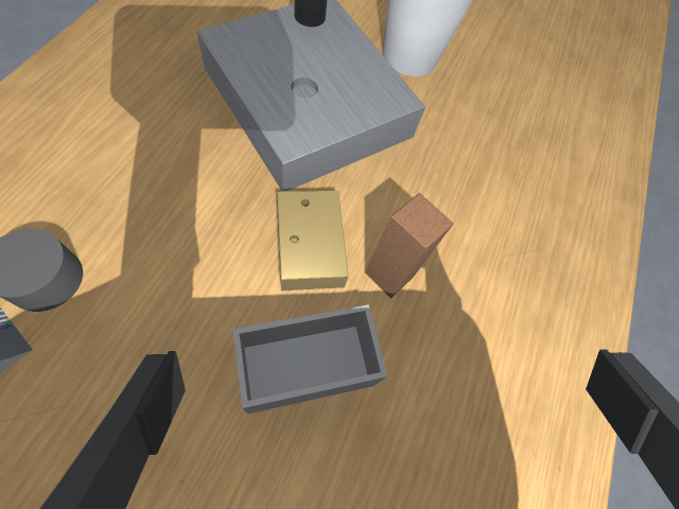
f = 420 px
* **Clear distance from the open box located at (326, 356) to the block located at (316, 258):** 26 mm
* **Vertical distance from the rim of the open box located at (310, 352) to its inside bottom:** 35 mm
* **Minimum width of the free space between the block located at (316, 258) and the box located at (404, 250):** 15 mm
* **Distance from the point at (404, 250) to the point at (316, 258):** 64 mm
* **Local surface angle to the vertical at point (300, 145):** 90 deg
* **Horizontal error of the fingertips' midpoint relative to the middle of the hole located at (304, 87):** 229 mm
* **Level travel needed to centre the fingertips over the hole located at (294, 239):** 110 mm
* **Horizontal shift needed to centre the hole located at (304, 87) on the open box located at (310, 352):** 198 mm
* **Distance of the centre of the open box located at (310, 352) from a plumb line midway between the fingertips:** 32 mm
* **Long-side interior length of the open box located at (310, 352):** 72 mm
